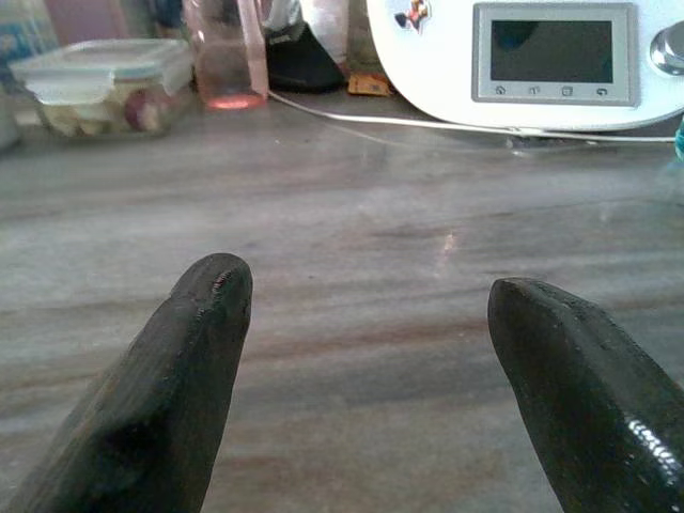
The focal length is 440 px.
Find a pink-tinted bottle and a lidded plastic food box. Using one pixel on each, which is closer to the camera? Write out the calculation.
Pink-tinted bottle: at (226, 55), depth ≈ 44.0 cm
Lidded plastic food box: at (102, 84), depth ≈ 32.8 cm
Depths: 32.8 < 44.0
Closer to the camera: lidded plastic food box
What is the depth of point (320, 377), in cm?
14.4
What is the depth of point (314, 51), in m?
0.491
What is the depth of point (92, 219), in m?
0.236
